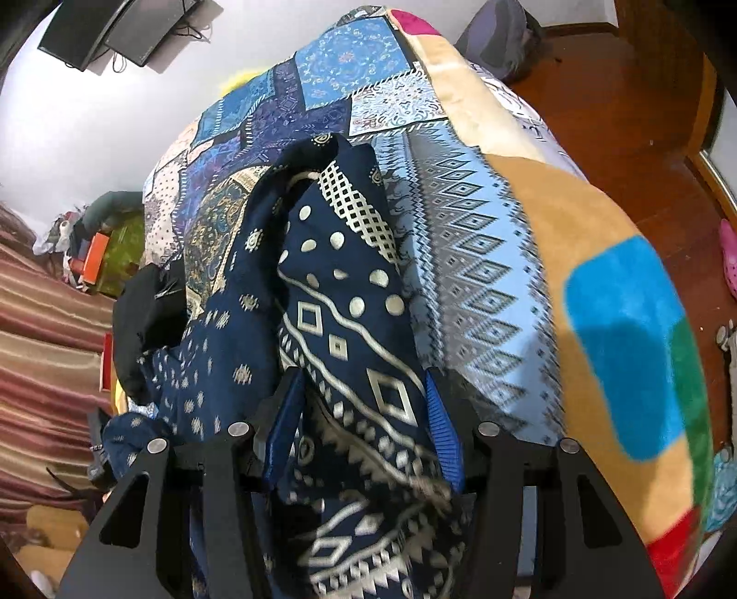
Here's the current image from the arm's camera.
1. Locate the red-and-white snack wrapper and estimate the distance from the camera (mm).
This image doesn't seem to have a red-and-white snack wrapper in it.
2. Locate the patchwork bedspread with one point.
x=484, y=258
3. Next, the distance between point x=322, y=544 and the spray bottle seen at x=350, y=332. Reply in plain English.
I don't see a spray bottle.
